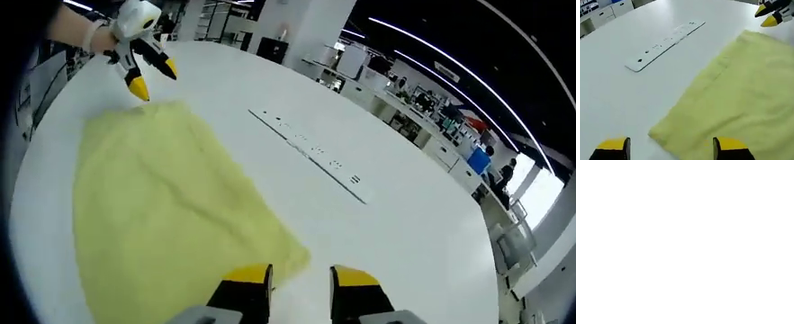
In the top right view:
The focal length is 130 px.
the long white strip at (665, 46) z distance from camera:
33 centimetres
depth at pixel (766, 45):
29 centimetres
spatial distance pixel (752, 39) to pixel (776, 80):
15 centimetres
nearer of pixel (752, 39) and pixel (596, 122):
Pixel (596, 122)
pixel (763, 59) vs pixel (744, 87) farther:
Pixel (763, 59)
